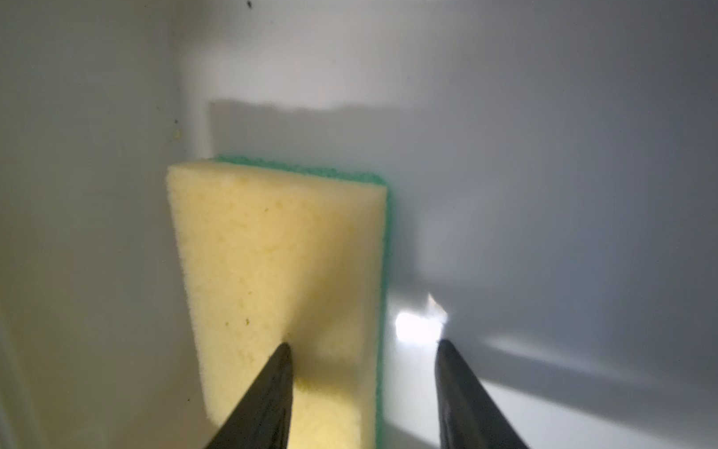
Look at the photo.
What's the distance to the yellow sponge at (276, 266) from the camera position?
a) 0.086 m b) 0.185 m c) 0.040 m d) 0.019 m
a)
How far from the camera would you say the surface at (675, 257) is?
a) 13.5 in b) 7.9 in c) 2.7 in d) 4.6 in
c)
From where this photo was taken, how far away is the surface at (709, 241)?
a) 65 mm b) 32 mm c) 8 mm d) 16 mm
a)
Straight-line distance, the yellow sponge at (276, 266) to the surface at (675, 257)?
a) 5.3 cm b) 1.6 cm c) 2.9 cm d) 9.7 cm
d)
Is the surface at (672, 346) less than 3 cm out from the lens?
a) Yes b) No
b)
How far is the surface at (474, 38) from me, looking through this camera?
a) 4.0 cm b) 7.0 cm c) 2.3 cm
b)
